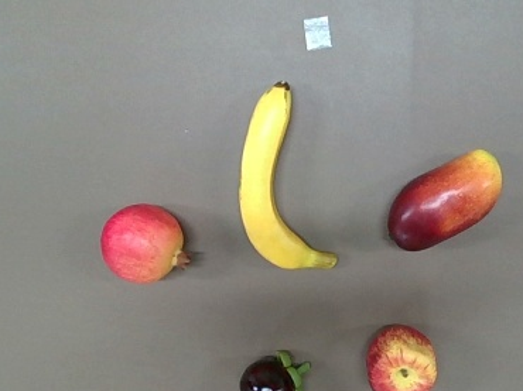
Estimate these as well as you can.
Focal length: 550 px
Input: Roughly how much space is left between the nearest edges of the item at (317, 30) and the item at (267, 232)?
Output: about 4 cm
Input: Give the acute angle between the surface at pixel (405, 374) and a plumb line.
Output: about 80 deg
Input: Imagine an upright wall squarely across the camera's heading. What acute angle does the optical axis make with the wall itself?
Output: about 12 deg
